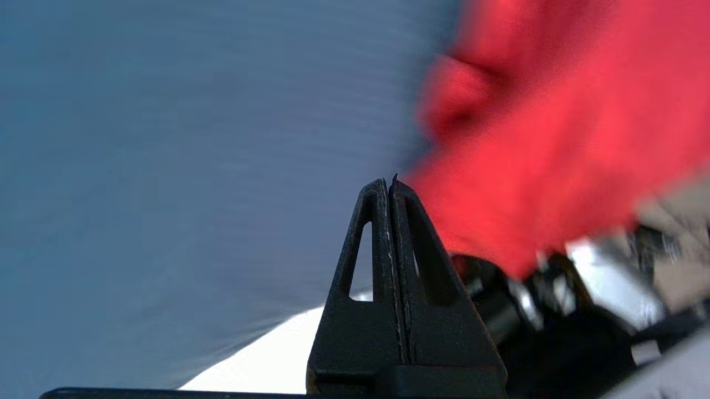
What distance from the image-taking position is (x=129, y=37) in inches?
8.49

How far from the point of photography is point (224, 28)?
0.660 feet

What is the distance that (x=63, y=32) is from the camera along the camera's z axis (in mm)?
212

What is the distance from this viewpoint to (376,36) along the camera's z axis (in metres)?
0.214

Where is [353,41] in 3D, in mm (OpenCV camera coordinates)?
(2, -100, 216)

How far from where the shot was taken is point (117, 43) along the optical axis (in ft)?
0.711

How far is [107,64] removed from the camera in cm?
22.2

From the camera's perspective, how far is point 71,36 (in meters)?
0.213

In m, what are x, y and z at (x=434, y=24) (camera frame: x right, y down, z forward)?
(0.050, -0.109, 0.213)

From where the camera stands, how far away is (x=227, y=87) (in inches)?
9.21

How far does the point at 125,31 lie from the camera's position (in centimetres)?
21.4
